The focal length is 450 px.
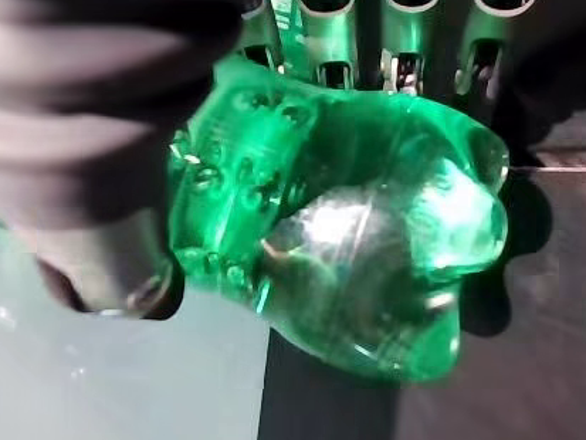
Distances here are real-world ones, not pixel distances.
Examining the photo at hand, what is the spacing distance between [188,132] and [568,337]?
12.2 cm

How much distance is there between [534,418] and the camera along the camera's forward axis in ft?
0.431

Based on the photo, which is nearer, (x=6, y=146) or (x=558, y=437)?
(x=6, y=146)

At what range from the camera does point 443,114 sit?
10.5 cm

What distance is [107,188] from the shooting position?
0.221 ft

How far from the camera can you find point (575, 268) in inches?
5.07

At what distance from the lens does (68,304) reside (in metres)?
0.097

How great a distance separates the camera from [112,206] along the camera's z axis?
7.1cm

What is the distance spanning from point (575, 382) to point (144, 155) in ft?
0.431

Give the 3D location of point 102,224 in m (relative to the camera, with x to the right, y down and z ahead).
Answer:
(-0.030, 0.001, 0.074)

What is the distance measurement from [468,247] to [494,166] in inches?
0.85

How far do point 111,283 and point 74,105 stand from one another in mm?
43

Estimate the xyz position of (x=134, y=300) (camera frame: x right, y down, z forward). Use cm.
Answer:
(-3.2, 1.6, 9.6)

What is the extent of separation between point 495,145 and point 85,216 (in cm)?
8.9

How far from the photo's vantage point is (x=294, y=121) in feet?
0.355

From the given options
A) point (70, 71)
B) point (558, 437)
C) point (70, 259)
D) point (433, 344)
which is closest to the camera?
point (70, 71)

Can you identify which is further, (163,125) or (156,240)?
(156,240)

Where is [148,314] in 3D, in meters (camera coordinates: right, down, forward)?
(-0.032, 0.021, 0.103)

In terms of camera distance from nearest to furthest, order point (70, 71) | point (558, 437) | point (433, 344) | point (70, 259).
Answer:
point (70, 71)
point (70, 259)
point (433, 344)
point (558, 437)

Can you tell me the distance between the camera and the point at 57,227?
7.2 centimetres

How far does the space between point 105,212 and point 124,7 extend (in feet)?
0.110

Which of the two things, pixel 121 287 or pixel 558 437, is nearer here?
pixel 121 287

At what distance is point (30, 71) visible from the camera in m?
0.051
